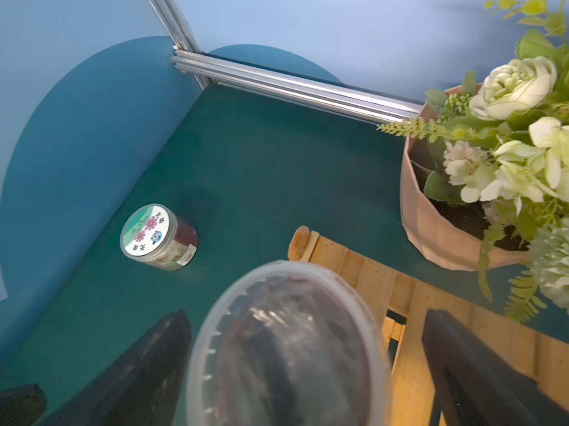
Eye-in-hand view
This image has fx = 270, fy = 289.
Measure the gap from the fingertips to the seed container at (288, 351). 0.008 m.
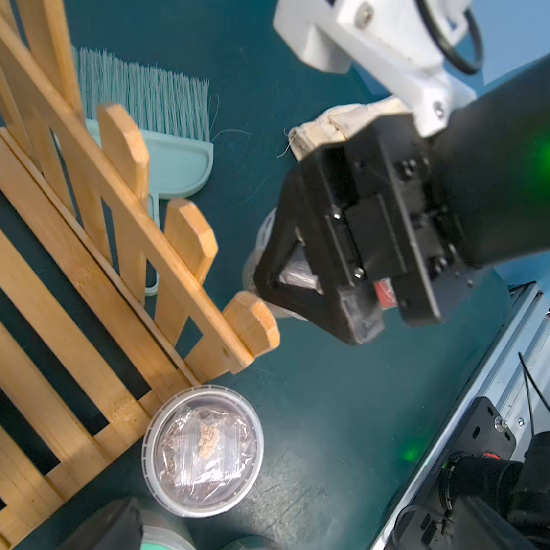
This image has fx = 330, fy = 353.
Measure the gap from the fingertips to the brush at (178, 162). 0.274 m.
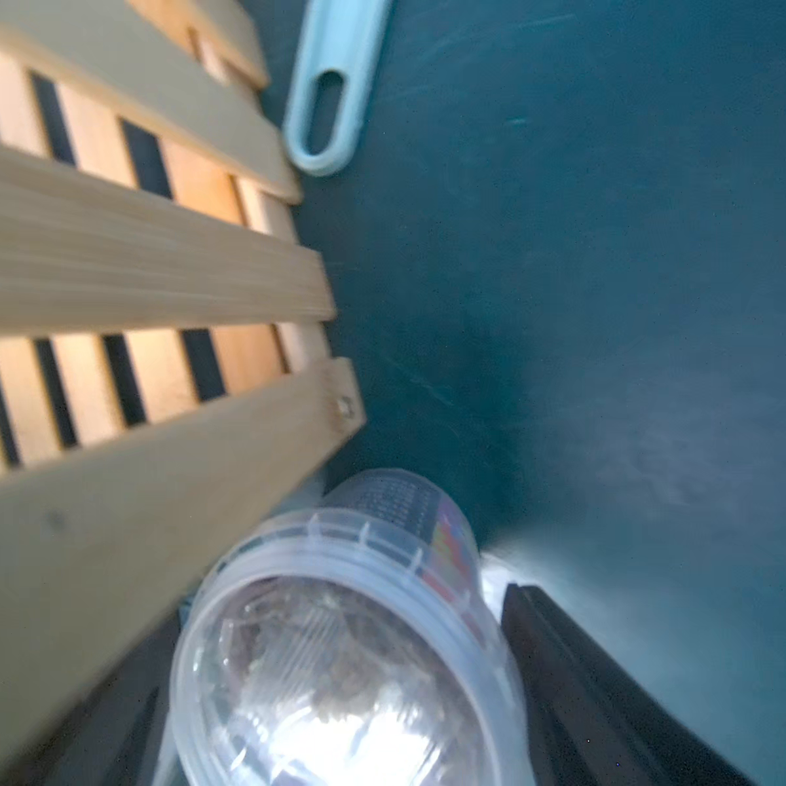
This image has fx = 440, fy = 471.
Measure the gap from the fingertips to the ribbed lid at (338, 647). 0.014 m.
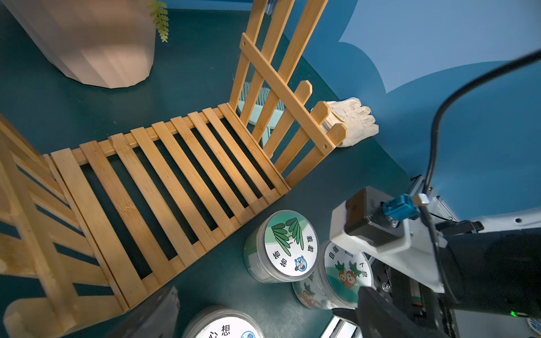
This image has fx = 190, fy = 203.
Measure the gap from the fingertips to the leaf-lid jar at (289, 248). 0.140 m.
